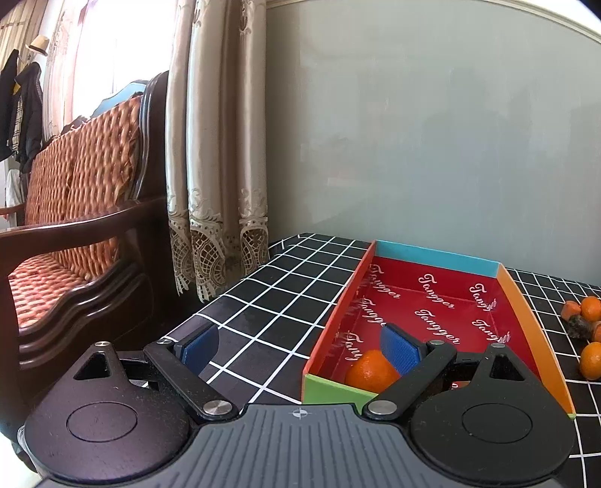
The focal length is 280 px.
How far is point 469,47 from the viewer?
336 millimetres

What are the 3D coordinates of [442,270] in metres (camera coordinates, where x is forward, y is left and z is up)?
(0.314, -0.175, -0.014)

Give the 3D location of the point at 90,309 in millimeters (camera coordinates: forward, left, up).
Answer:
(471, 449, -109)

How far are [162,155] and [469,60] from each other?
0.683 metres

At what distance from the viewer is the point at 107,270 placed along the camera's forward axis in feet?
1.773

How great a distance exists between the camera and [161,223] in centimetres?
58.1

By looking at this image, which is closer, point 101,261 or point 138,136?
point 138,136

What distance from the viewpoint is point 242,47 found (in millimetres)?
429

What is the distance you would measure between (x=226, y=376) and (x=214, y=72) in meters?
0.507

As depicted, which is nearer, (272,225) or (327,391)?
(327,391)

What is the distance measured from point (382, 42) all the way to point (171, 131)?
446mm

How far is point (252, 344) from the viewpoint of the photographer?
0.244m

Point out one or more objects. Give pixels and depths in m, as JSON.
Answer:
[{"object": "cardboard box", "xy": [533, 334], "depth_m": 0.163}]

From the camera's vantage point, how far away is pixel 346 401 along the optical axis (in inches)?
4.93

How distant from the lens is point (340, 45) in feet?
1.451

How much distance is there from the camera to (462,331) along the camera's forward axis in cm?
25.2

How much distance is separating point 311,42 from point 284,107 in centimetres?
16.4

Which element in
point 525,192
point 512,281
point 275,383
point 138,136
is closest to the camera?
point 275,383
